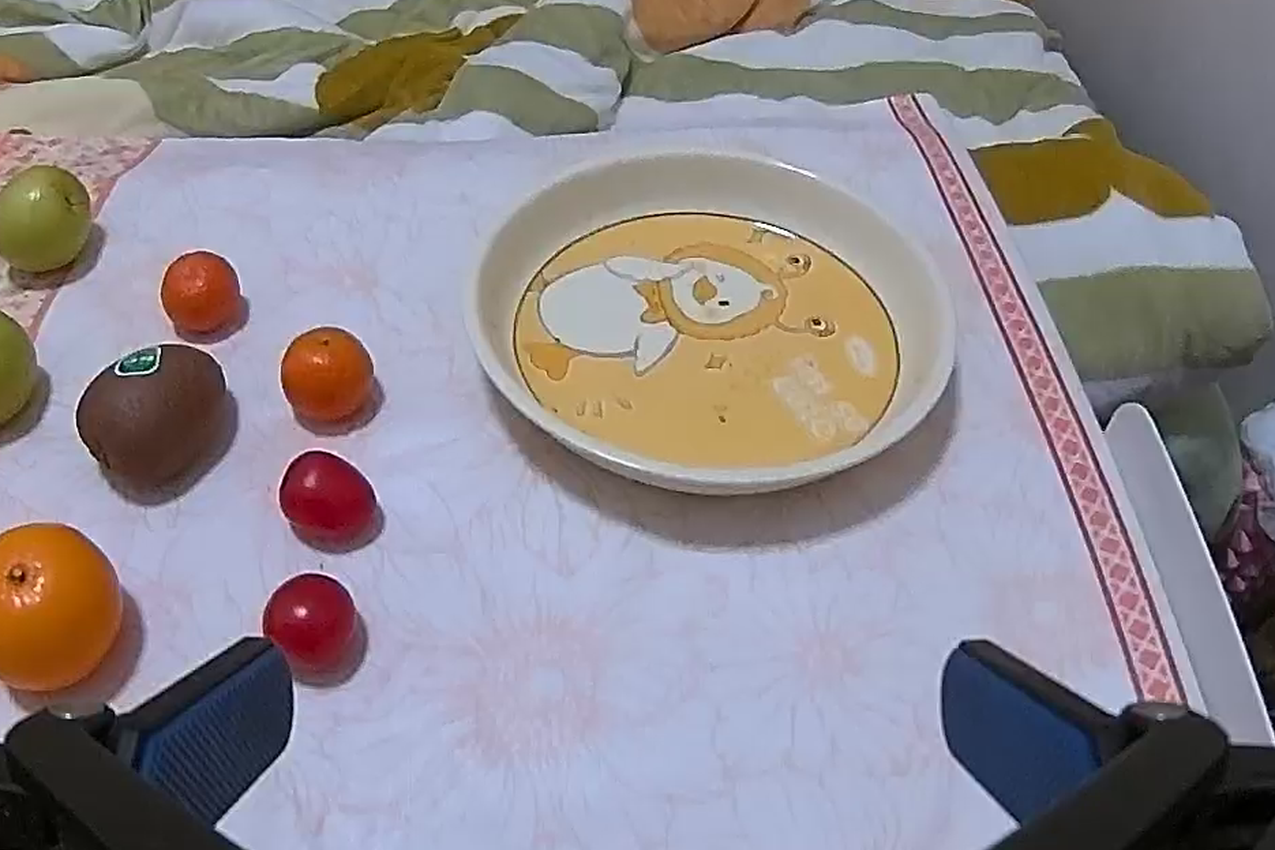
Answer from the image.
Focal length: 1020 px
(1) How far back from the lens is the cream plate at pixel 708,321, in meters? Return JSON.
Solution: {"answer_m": 0.443}
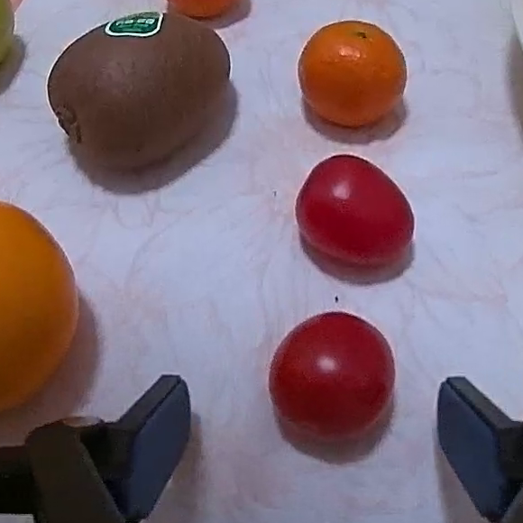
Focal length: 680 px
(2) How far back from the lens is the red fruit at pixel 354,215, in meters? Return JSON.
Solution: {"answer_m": 0.192}
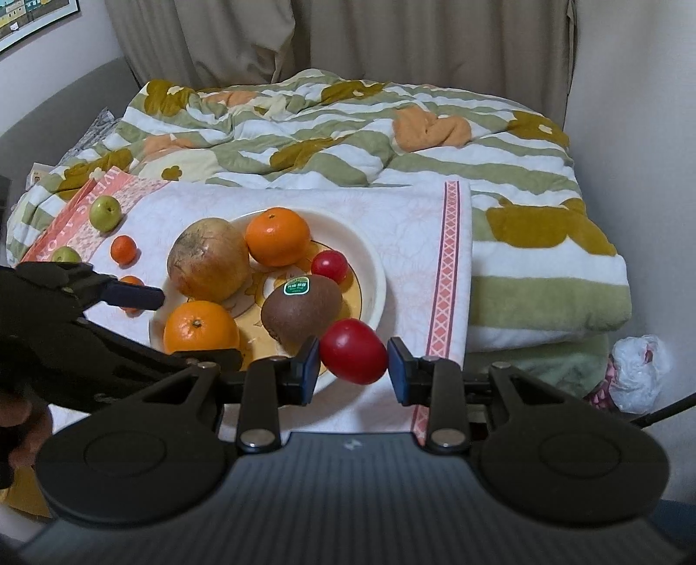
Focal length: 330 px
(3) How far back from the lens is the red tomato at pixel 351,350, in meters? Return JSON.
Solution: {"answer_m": 0.136}
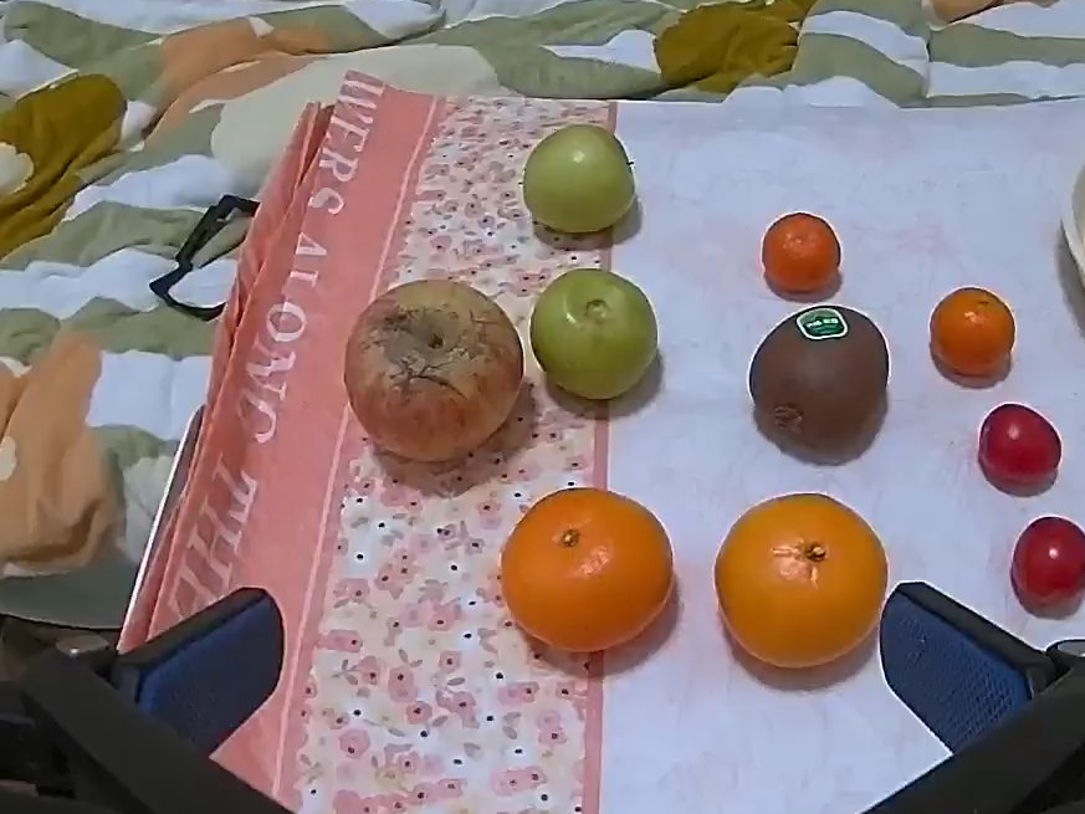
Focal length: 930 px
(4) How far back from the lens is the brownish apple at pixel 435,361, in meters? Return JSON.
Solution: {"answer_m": 0.350}
